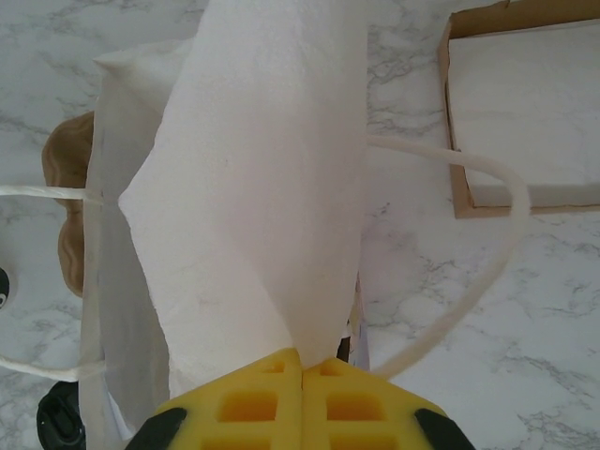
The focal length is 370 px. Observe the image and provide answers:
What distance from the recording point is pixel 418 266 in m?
0.399

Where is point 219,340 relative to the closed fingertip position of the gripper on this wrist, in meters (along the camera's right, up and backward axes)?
(-0.024, 0.002, -0.017)

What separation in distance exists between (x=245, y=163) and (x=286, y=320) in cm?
4.4

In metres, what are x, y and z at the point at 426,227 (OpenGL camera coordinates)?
(0.139, 0.001, -0.404)

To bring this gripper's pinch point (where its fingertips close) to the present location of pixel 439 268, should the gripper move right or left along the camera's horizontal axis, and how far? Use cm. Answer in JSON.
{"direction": "right", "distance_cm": 14.9}

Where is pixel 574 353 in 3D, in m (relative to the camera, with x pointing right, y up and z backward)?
(0.274, -0.125, -0.364)

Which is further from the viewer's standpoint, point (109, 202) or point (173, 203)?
point (109, 202)

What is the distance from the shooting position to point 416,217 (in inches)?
16.03

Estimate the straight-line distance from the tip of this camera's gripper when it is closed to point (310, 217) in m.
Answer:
0.039

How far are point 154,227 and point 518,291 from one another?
383 mm

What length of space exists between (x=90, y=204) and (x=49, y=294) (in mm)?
377

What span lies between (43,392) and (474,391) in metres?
0.496

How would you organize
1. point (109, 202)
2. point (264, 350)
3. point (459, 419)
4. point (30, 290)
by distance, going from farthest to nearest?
point (30, 290) > point (459, 419) > point (109, 202) > point (264, 350)

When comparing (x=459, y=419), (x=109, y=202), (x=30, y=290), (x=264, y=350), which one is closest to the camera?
(x=264, y=350)

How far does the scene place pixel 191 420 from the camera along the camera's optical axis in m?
0.060

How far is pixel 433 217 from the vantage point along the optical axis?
0.405m

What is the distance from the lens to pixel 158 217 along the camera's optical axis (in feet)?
0.405

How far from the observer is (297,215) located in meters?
0.100

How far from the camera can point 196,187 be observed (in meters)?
0.112

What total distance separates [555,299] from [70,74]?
2.163 feet

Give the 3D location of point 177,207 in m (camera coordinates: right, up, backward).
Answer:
(-0.039, 0.007, -0.118)

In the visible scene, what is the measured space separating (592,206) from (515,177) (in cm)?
7.4

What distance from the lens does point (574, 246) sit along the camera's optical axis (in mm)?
379

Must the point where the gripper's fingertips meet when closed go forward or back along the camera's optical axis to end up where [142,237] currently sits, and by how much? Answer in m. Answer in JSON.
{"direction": "forward", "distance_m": 0.035}

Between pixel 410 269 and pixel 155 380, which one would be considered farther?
pixel 410 269

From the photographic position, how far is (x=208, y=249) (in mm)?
113

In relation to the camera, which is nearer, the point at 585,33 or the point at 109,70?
the point at 109,70
